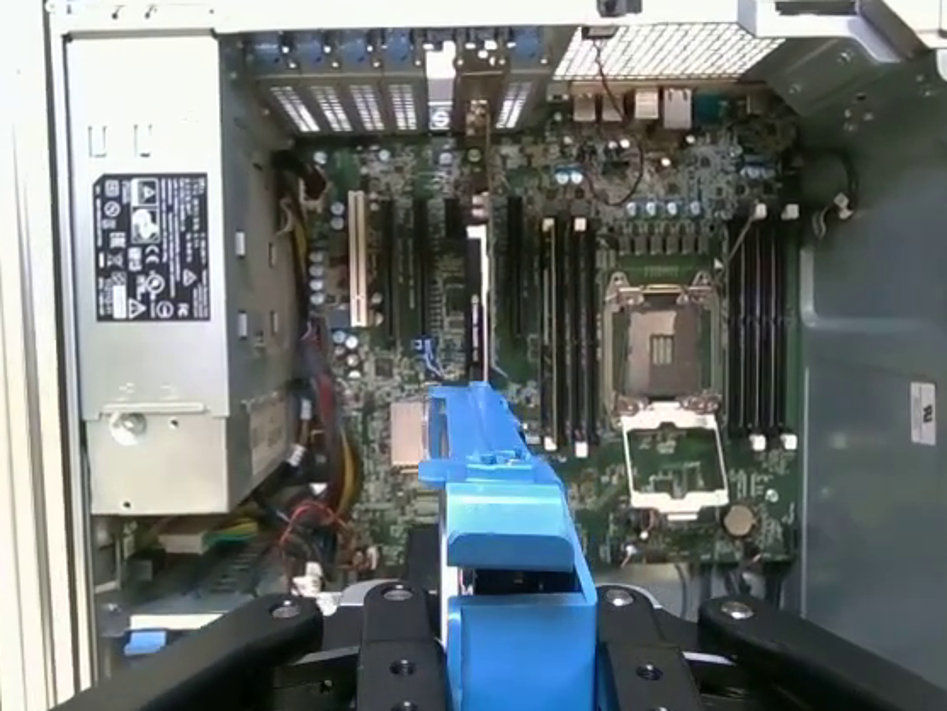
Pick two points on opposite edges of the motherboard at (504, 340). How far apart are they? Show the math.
Real span ~ 30.6 cm
Edges: (331, 350), (797, 324)
Apparent span = sqrt((797 - 331)**2 + (350 - 324)**2) = 467 px
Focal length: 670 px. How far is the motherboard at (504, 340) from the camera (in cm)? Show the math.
Depth = focal length * real span / apparent span = 670 * 30.6 / 467 = 43.9 cm
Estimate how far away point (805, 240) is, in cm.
43.2
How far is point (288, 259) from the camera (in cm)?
41.5
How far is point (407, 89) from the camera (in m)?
0.346
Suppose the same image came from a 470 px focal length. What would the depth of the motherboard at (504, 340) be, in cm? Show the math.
Depth = focal length * real span / apparent span = 470 * 30.6 / 467 = 30.8 cm
